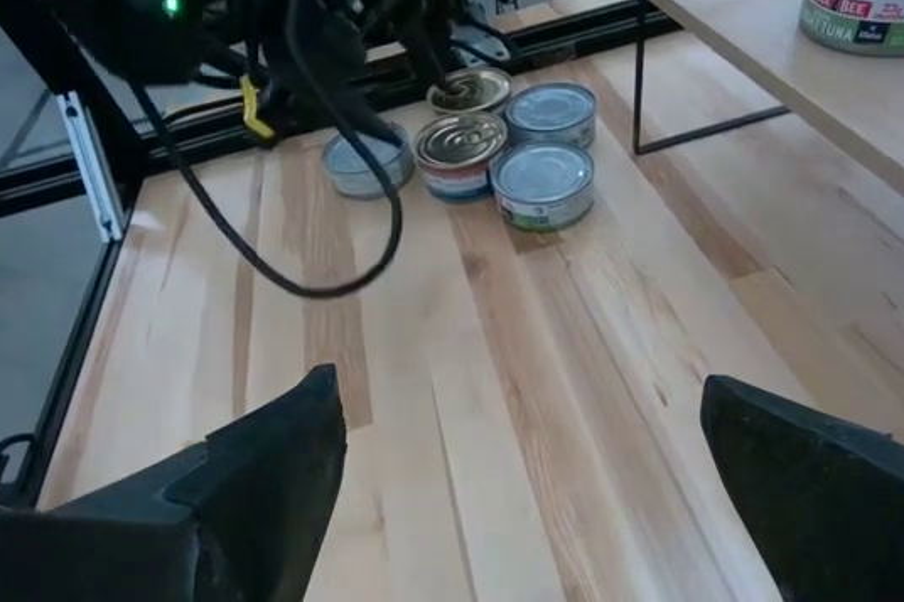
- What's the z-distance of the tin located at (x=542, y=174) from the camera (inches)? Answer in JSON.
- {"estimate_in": 18.0}
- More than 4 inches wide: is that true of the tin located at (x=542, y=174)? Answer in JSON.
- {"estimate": false}
